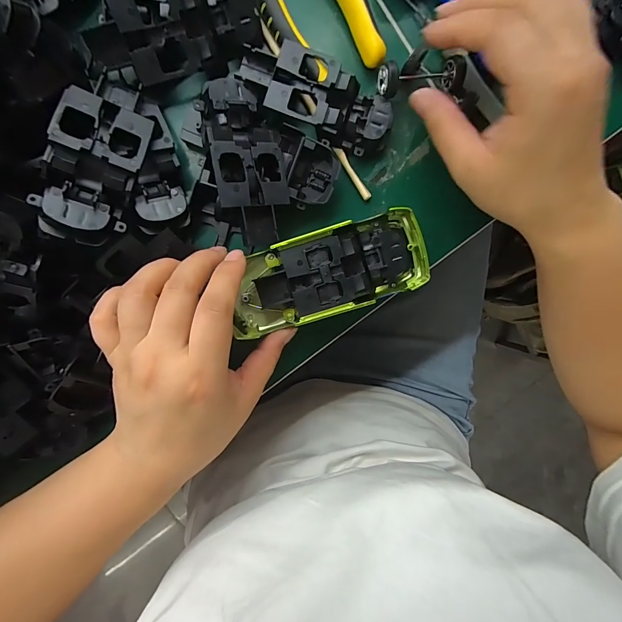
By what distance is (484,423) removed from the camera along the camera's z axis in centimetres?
100.9

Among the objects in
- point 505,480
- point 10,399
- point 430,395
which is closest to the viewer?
point 10,399

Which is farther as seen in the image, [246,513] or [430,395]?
[430,395]

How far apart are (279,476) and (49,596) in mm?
165

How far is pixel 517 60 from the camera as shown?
0.155 meters

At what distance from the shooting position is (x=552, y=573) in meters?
0.177

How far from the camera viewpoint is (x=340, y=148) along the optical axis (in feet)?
0.743

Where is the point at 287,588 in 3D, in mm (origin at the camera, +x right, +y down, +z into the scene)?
(-13, 156, 189)

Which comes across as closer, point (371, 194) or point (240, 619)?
point (240, 619)

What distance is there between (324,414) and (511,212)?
0.238 metres

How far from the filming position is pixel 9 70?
16.4cm

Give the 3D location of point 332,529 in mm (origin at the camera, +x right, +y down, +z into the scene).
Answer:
(14, 139, 214)

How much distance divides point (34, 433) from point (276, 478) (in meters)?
0.185

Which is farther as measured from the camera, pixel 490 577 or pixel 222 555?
pixel 222 555

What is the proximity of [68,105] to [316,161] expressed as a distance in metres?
0.140

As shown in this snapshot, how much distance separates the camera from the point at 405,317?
1.412 feet

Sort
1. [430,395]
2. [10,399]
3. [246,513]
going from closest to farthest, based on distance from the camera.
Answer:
[10,399] < [246,513] < [430,395]

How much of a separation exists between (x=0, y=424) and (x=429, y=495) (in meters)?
0.275

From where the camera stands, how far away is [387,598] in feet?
0.603

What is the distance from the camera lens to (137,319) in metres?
0.174

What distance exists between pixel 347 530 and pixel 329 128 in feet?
0.837

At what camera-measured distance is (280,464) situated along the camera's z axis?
0.309 meters

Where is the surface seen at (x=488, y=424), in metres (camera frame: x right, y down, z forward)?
(0.530, 0.339, 1.006)
